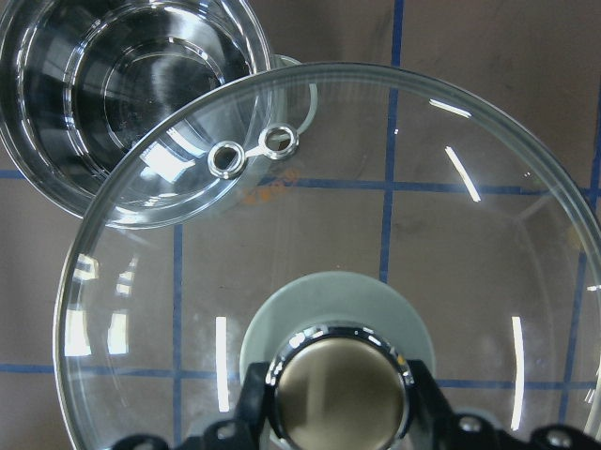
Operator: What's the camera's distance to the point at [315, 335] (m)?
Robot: Maybe 0.132 m.
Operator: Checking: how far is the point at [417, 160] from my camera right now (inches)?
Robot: Maybe 18.6 in.
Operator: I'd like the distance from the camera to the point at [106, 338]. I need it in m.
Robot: Looks like 0.200 m.
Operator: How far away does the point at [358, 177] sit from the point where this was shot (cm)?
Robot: It's 45.9 cm away.
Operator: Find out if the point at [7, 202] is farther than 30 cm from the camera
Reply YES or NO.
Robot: YES.
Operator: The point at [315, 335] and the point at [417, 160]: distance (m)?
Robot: The distance is about 0.376 m.
